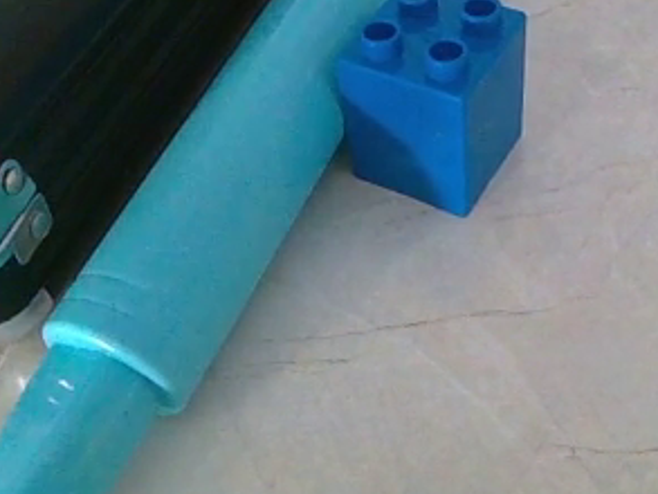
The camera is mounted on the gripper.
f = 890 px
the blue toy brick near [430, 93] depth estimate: 185 millimeters
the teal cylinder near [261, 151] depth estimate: 187 millimeters
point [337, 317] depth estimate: 197 millimeters
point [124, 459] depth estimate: 167 millimeters
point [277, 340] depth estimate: 195 millimeters
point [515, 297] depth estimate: 194 millimeters
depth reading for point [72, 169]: 189 millimeters
